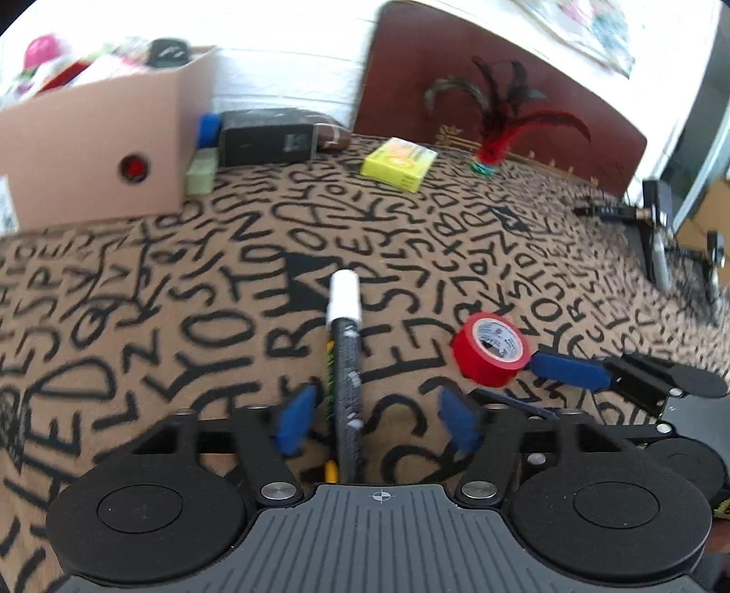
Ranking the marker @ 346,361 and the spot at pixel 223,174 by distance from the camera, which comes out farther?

the spot at pixel 223,174

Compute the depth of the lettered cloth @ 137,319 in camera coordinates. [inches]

6 in

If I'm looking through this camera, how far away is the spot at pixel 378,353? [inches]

8 in

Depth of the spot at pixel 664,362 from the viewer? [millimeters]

158 mm

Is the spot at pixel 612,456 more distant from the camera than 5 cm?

yes

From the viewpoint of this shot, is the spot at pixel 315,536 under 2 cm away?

no

